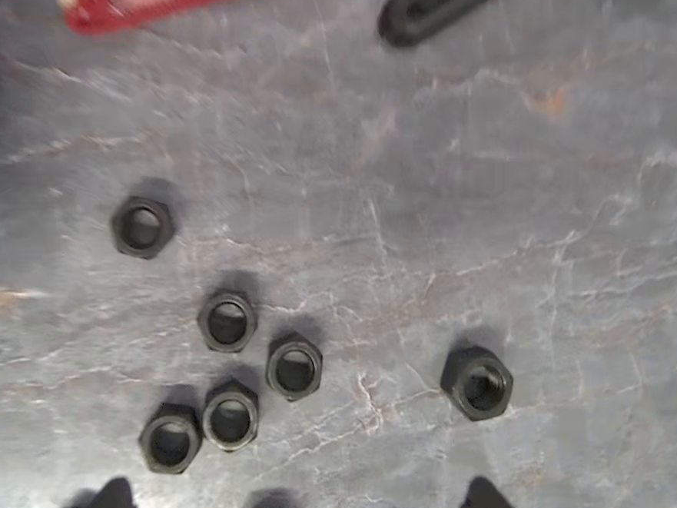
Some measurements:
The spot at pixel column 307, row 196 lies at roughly 20 centimetres from the camera.
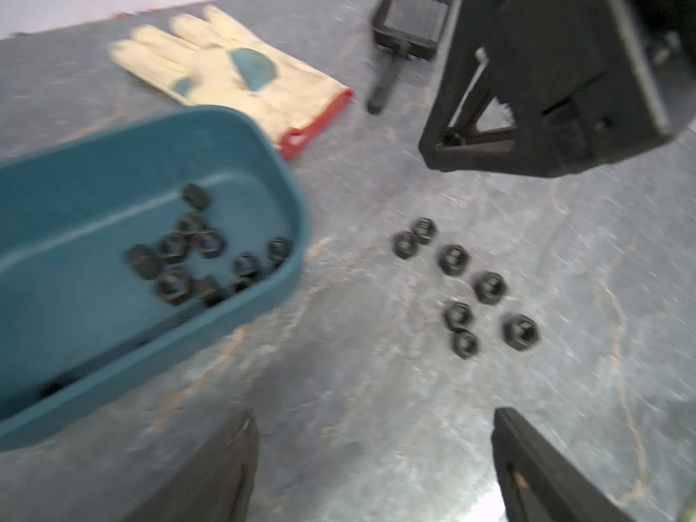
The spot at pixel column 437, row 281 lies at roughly 25 centimetres from the camera.
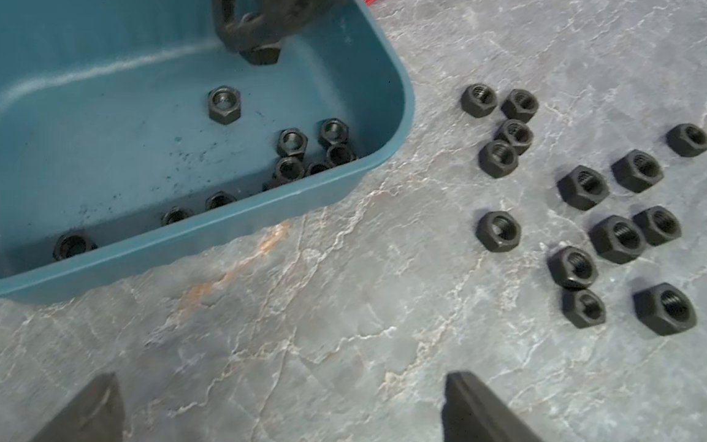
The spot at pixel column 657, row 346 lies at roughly 28 centimetres from the camera.
